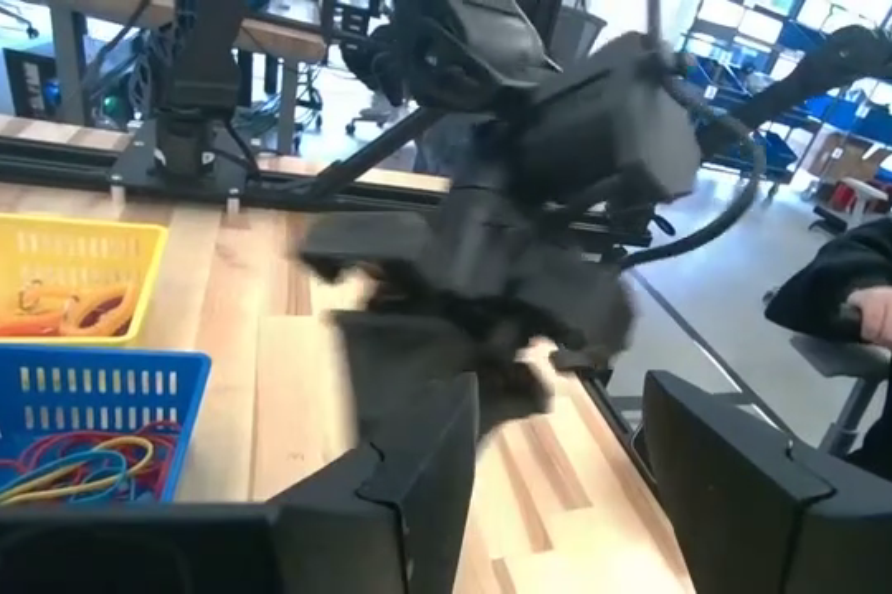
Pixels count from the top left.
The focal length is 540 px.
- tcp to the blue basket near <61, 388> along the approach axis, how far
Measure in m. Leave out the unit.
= 0.169
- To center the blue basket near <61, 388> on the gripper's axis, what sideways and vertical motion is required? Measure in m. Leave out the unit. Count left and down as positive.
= 0.272, 0.094
